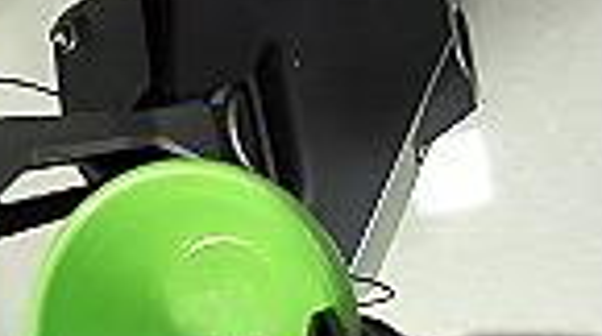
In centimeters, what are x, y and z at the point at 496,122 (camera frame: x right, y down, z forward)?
(34.0, -8.0, 66.9)

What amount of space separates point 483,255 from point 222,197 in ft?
2.234

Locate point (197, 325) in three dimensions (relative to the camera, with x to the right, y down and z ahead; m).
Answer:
(-0.049, 0.074, 0.176)

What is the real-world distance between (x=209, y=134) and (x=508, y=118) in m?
0.530

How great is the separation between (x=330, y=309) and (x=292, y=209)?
0.040 meters

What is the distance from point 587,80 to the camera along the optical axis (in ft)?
2.015

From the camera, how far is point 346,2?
0.440 meters

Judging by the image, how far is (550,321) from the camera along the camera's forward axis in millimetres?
689

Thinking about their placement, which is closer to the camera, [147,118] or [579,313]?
[147,118]

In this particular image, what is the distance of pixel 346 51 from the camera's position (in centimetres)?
44.1

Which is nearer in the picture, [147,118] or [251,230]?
[251,230]

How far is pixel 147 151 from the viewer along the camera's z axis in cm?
37.2

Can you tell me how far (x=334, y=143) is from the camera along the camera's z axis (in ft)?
1.467

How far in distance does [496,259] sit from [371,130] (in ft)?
1.450

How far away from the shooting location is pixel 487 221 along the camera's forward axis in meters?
0.701

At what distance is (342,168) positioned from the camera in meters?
0.443

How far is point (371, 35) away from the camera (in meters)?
0.431

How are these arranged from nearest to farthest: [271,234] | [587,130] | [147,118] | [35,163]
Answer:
[271,234], [35,163], [147,118], [587,130]

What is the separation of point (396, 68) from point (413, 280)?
0.494m

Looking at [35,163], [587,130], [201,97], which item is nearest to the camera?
[35,163]

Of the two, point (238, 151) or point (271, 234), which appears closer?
point (271, 234)

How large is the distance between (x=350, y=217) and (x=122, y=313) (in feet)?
0.998

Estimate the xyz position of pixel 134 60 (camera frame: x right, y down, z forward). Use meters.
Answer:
(-0.263, -0.171, 0.580)
